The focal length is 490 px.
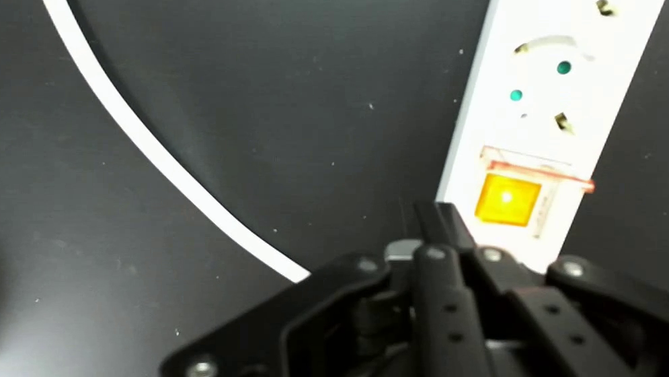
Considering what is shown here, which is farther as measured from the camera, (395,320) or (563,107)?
(563,107)

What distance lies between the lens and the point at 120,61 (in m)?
0.240

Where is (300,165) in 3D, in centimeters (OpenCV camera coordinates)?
(-1.6, -1.1, 24.2)

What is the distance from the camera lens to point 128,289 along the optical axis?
30.0cm

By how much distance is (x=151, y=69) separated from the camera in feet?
0.781

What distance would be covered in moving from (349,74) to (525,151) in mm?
83

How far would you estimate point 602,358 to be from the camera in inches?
3.23

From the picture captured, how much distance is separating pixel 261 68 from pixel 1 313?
25.5 cm

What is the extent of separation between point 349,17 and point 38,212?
0.213 meters

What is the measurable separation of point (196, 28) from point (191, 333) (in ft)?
0.594

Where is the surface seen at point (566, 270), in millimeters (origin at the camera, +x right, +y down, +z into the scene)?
(56, 20, 119)

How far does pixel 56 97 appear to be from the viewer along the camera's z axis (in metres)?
0.256

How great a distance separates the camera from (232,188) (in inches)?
10.07

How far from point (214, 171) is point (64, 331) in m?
0.169

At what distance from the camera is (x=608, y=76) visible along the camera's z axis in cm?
17.6

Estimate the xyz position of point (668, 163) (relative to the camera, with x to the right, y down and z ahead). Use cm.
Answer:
(14.2, -1.1, 20.5)

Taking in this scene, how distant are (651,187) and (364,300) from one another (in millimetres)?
164

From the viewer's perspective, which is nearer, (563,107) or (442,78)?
(563,107)

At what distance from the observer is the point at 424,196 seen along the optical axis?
0.772 feet

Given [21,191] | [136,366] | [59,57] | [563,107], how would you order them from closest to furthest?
[563,107]
[59,57]
[21,191]
[136,366]

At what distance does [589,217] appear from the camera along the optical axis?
222mm

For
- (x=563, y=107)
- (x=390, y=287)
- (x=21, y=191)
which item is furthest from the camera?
(x=21, y=191)

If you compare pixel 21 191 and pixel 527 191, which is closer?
pixel 527 191
